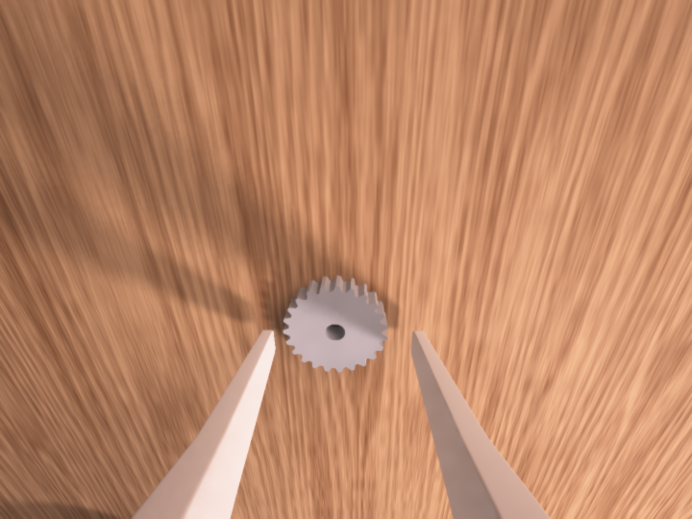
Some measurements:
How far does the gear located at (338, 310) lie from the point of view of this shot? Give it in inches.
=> 4.9 inches
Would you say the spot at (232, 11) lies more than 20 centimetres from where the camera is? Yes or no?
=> No
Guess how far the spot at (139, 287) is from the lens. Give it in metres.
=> 0.133 metres
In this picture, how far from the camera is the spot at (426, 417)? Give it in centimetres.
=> 16.2 centimetres
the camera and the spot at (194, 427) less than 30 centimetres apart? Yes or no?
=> Yes
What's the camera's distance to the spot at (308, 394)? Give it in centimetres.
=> 15.7 centimetres
